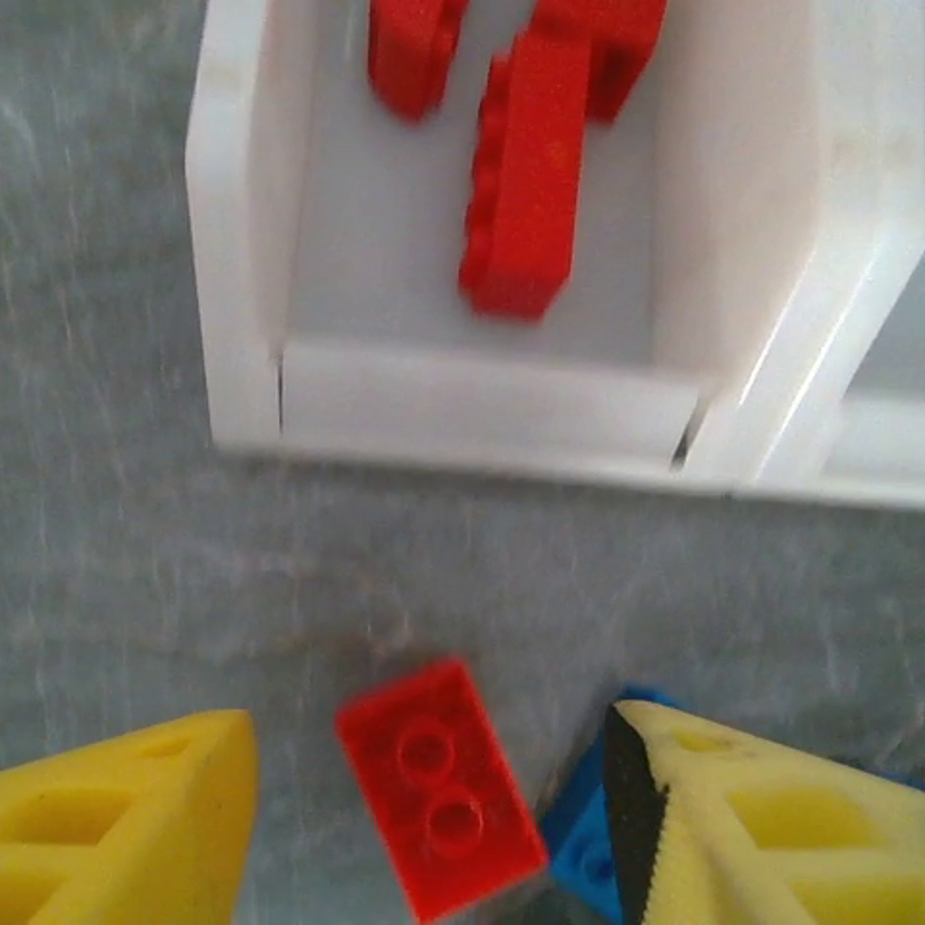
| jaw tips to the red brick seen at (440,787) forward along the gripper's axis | 5.2 cm |
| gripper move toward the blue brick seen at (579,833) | right 3.6 cm, down 7.8 cm and forward 4.9 cm |
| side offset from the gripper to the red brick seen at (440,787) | right 0.5 cm |
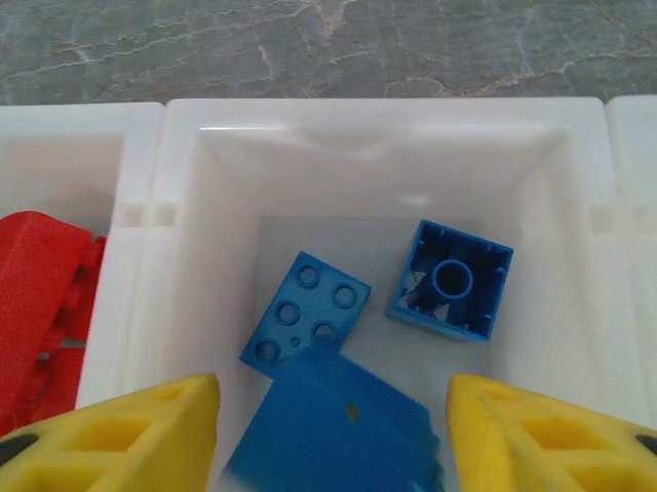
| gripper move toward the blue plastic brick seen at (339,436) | right 0.1 cm, down 0.9 cm and back 0.5 cm |
